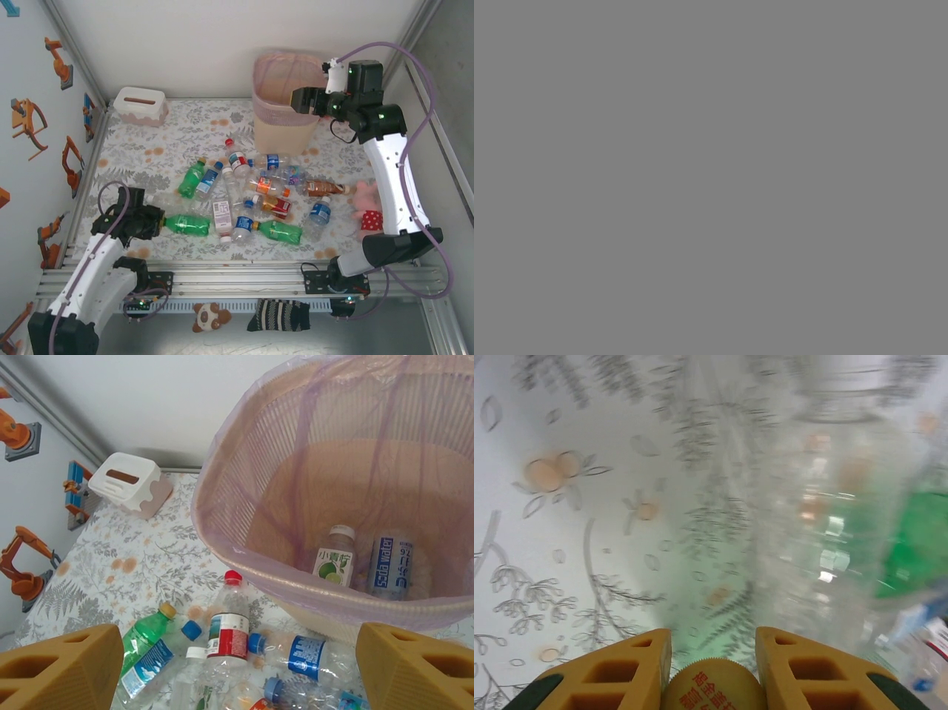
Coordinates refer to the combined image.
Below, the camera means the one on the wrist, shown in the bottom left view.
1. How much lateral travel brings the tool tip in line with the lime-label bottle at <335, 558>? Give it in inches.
Right: 5.9 in
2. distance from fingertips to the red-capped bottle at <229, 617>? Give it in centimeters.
37.4 cm
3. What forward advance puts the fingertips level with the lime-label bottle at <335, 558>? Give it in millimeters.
318 mm
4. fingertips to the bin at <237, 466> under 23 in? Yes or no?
Yes
